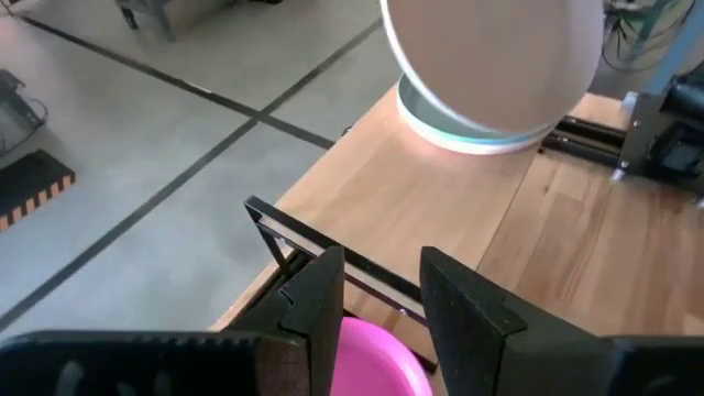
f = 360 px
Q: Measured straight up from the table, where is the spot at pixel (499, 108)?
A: 3.3 inches
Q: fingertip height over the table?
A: 6.8 inches
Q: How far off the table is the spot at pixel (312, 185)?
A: 0.0 inches
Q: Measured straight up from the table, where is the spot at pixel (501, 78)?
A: 3.7 inches
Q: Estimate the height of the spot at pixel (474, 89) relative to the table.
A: 3.7 inches
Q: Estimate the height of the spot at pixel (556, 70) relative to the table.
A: 3.6 inches
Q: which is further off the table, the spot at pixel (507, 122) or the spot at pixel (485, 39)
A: the spot at pixel (485, 39)
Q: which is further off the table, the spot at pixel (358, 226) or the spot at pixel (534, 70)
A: the spot at pixel (534, 70)
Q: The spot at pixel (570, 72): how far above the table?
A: 3.7 inches
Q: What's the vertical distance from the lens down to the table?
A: 10.6 inches
